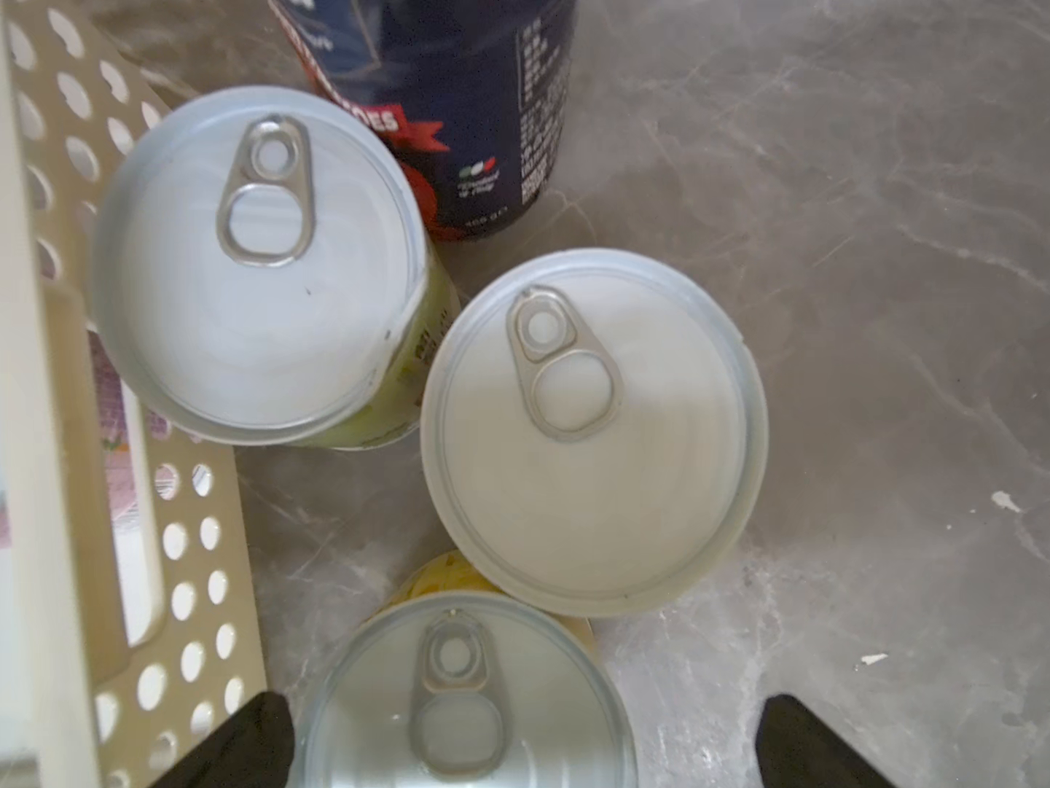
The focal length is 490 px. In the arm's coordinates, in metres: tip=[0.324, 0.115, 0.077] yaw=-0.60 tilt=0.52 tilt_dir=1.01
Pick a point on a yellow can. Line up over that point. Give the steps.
Yellow can: pixel (458, 757)
Where the gripper would land: (519, 694)
Error right in the image: about -0.014 m
Error up in the image: about -0.012 m
Image right, in the arm's axes = (cos(yaw), sin(yaw)) = (cos(-0.60), sin(-0.60)) = (0.825, -0.565)
Image up, in the arm's axes = (-sin(yaw), cos(yaw)) = (0.565, 0.825)
Move = error right * image right + error up * image up = -0.014 * (0.825, -0.565) + (-0.012) * (0.565, 0.825) = (-0.018, -0.002) m
Target = tip + move = (0.324, 0.115) + (-0.018, -0.002) = (0.306, 0.113) m
Distance to move = sqrt((-0.018)^2 + (-0.002)^2) = 0.018 m
Lined up before moving (within 0.02 m)? 0.018 < 0.02, so yes
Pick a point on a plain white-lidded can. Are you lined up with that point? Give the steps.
Plain white-lidded can: pixel (593, 431)
Where the gripper would land: (519, 694)
Error right in the image: about 0.016 m
Error up in the image: about 0.053 m
Image right, in the arm's axes = (cos(yaw), sin(yaw)) = (cos(-0.60), sin(-0.60)) = (0.825, -0.565)
Image up, in the arm's axes = (-sin(yaw), cos(yaw)) = (0.565, 0.825)
Move = error right * image right + error up * image up = 0.016 * (0.825, -0.565) + 0.053 * (0.565, 0.825) = (0.043, 0.035) m
Target = tip + move = (0.324, 0.115) + (0.043, 0.035) = (0.367, 0.150) m
Distance to move = sqrt(0.043^2 + 0.035^2) = 0.055 m
Lined up (within 0.02 m)? 0.055 >= 0.02, so no
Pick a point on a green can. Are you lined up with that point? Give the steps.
Green can: pixel (262, 264)
Where the gripper would land: (519, 694)
Error right in the image: about -0.058 m
Error up in the image: about 0.089 m
Image right, in the arm's axes = (cos(yaw), sin(yaw)) = (cos(-0.60), sin(-0.60)) = (0.825, -0.565)
Image up, in the arm's axes = (-sin(yaw), cos(yaw)) = (0.565, 0.825)
Move = error right * image right + error up * image up = -0.058 * (0.825, -0.565) + 0.089 * (0.565, 0.825) = (0.002, 0.106) m
Target = tip + move = (0.324, 0.115) + (0.002, 0.106) = (0.326, 0.221) m
Distance to move = sqrt(0.002^2 + 0.106^2) = 0.106 m
Lined up (within 0.02 m)? 0.106 >= 0.02, so no
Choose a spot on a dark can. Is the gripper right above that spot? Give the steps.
Dark can: pixel (466, 114)
Where the gripper would land: (519, 694)
Error right in the image: about -0.012 m
Error up in the image: about 0.119 m
Image right, in the arm's axes = (cos(yaw), sin(yaw)) = (cos(-0.60), sin(-0.60)) = (0.825, -0.565)
Image up, in the arm's axes = (-sin(yaw), cos(yaw)) = (0.565, 0.825)
Move = error right * image right + error up * image up = -0.012 * (0.825, -0.565) + 0.119 * (0.565, 0.825) = (0.057, 0.105) m
Target = tip + move = (0.324, 0.115) + (0.057, 0.105) = (0.381, 0.220) m
Distance to move = sqrt(0.057^2 + 0.105^2) = 0.119 m
Lined up (within 0.02 m)? 0.119 >= 0.02, so no
